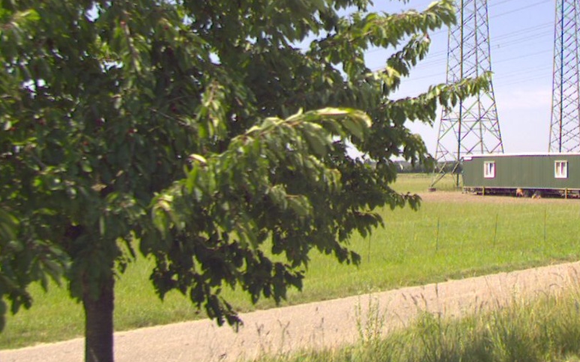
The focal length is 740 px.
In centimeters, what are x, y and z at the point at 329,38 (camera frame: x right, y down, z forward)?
(27, -96, 516)

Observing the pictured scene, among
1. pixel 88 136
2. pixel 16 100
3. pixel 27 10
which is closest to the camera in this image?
pixel 27 10

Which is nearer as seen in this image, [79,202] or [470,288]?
[79,202]

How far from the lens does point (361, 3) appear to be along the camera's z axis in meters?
5.85

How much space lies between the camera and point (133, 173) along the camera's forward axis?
4.12 metres

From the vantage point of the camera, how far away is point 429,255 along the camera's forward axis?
19.7 meters

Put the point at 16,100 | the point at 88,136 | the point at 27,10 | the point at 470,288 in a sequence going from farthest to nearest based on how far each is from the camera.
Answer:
the point at 470,288
the point at 16,100
the point at 88,136
the point at 27,10

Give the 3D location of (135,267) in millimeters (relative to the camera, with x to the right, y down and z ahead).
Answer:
(-3500, 1889, 17134)

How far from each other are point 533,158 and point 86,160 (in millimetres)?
58039

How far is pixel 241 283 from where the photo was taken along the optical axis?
50.8 feet

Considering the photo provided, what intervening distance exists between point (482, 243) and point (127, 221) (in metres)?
20.7

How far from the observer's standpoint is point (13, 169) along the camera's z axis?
4.18m

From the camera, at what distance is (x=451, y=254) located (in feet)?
66.0

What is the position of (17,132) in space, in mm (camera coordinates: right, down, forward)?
(-1589, -276, 4411)

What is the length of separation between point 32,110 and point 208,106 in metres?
1.39

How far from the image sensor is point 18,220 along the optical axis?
3.46 m

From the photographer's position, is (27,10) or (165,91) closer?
(27,10)

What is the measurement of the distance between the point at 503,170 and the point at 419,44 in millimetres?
56097

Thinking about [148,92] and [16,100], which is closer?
[148,92]

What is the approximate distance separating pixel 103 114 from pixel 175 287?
10.9 metres

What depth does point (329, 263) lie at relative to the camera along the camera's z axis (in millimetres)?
18009

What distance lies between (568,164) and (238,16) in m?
55.2

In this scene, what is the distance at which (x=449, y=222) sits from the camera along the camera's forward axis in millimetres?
31064
